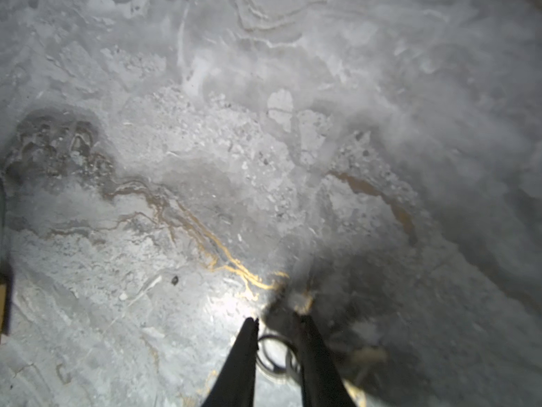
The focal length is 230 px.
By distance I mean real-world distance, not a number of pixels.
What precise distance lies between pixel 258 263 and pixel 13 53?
0.703 ft

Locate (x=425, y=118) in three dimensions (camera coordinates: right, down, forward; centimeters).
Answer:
(5.5, -2.8, 8.0)

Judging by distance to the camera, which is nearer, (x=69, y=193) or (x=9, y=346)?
(x=69, y=193)

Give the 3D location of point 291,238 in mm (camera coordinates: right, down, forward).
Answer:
(9, 14, 100)

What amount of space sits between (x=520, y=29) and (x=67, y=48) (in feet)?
0.708

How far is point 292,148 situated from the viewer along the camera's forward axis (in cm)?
9.8

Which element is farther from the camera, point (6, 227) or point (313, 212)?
point (6, 227)

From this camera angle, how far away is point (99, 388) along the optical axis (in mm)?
148

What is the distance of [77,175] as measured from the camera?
0.474 feet

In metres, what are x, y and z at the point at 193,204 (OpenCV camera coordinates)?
(-0.038, 0.000, 0.117)

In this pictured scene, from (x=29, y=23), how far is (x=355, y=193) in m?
0.225

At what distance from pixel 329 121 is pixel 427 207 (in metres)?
0.046

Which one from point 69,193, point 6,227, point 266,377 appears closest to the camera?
point 266,377

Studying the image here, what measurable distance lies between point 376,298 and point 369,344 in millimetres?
18

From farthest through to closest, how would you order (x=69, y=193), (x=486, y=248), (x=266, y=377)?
(x=69, y=193) > (x=266, y=377) > (x=486, y=248)

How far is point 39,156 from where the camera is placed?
0.156 meters

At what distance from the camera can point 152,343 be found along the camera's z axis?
0.430 ft

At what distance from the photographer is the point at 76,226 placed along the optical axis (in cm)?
14.7

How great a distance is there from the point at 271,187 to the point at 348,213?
3.4 cm

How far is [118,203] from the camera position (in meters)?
0.134

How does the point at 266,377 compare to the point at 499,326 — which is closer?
the point at 499,326

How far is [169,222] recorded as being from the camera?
0.401ft

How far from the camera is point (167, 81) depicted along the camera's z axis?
0.386 feet
